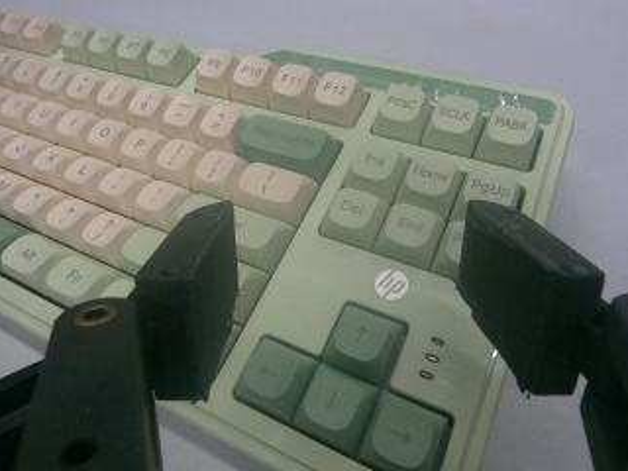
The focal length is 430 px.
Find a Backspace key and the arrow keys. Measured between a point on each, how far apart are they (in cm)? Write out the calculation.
Backspace key: pixel (287, 142), depth ≈ 15.3 cm
Arrow keys: pixel (336, 377), depth ≈ 11.1 cm
Offset in the image plane ≈ 7.2 cm
Depth offset = 15.3 - 11.1 = 4.2 cm
Distance = sqrt(offset in the image plane^2 + depth offset^2) = sqrt(7.2^2 + 4.2^2) = 8.3 cm
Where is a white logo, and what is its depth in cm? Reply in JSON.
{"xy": [391, 285], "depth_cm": 12.7}
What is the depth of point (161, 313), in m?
0.072
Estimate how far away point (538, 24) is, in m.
0.226
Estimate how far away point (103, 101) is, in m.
0.182
